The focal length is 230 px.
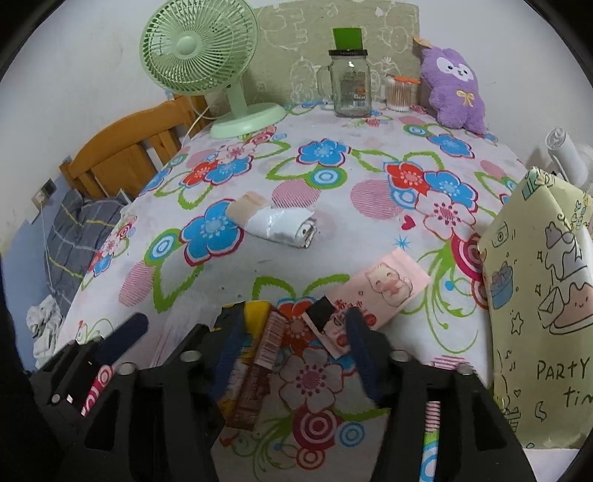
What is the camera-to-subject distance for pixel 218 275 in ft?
0.620

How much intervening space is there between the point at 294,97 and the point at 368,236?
47.0 cm

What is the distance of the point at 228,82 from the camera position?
0.980ft

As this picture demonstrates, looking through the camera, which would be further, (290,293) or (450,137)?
(450,137)

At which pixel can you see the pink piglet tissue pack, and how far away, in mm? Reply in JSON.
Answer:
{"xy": [374, 297], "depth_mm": 144}

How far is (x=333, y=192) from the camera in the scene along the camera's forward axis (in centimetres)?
23.2

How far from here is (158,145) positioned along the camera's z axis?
575mm

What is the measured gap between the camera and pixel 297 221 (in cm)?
18.2

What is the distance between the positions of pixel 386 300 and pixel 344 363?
0.161 feet

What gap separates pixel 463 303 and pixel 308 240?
0.450 feet

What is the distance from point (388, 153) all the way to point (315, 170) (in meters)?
0.107

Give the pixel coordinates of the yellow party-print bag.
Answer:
(537, 297)

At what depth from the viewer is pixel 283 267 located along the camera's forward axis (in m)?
0.184

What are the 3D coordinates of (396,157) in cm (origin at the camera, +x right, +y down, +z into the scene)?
(13.5, -12.9, 26.2)

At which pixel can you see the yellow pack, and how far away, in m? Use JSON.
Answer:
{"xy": [256, 341], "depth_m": 0.113}

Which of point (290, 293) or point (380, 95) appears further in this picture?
point (380, 95)

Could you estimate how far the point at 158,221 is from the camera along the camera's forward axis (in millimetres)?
261

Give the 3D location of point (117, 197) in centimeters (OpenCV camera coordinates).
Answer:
(-73.3, -23.6, 71.5)

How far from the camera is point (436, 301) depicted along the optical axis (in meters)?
0.142
